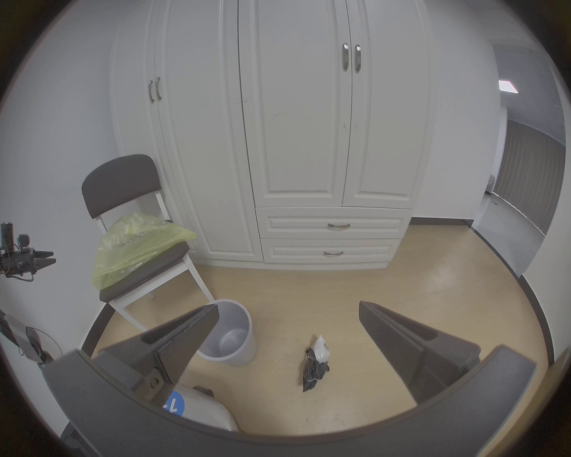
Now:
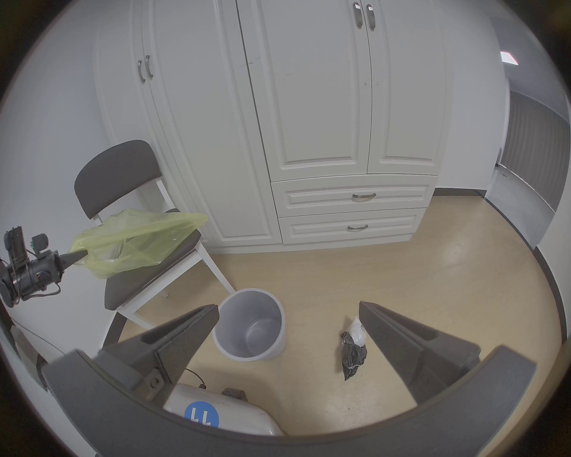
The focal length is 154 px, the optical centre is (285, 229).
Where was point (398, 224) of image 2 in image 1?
[373, 252]
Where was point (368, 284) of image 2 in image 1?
[338, 306]
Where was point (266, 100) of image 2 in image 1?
[255, 136]
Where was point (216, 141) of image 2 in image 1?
[211, 166]
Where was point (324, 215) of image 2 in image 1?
[302, 240]
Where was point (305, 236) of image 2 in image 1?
[284, 256]
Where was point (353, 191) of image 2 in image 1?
[329, 221]
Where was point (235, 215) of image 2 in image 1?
[222, 232]
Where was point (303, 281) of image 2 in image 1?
[278, 298]
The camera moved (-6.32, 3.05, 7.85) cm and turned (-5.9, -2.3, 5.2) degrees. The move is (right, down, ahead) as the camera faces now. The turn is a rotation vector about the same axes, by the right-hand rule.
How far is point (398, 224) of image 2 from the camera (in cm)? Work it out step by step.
Match in image 1: (373, 252)
Lens distortion: too large to triangulate
Estimated depth ~ 72.5 cm
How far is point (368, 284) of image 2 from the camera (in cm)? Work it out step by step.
Match in image 1: (338, 306)
Lens distortion: too large to triangulate
Estimated depth ~ 67.5 cm
